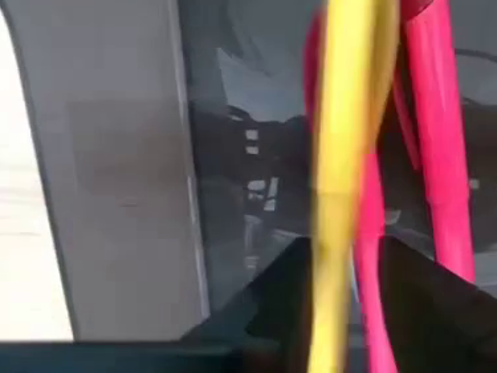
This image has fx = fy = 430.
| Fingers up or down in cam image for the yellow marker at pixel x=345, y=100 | up |
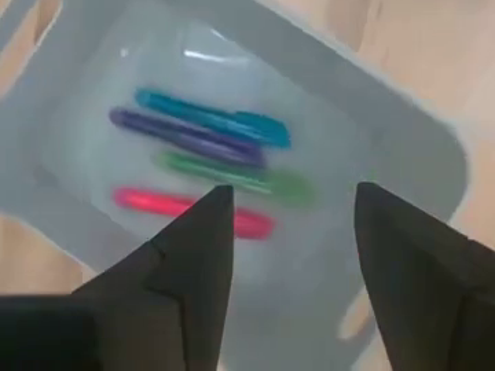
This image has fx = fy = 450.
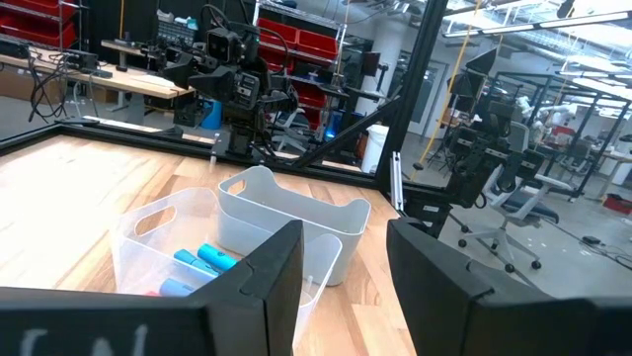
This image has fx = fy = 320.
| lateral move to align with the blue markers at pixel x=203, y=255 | left 13.2 cm |
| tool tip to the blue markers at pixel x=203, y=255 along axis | 19.3 cm |
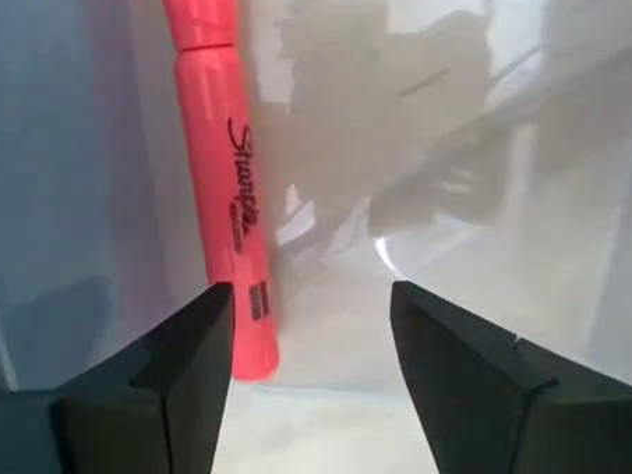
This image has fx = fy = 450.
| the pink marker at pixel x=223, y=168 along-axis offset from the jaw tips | 1.2 cm |
